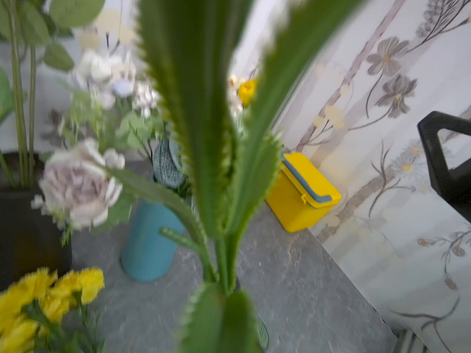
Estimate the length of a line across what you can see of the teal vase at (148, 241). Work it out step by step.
True span ≈ 8.3 cm
Edges: (130, 235), (175, 251)
Span in pixels = √((175 - 130)² + (251 - 235)²) = 48 px
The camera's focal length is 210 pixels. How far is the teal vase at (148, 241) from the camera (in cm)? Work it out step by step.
Depth = focal length · true span / span in pixels = 210 · 8.3 / 48 = 36.3 cm
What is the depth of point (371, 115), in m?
0.624
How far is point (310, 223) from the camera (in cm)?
68.2
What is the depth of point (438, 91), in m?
0.517
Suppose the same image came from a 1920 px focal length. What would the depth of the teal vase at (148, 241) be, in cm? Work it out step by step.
Depth = focal length · true span / span in pixels = 1920 · 8.3 / 48 = 332.0 cm
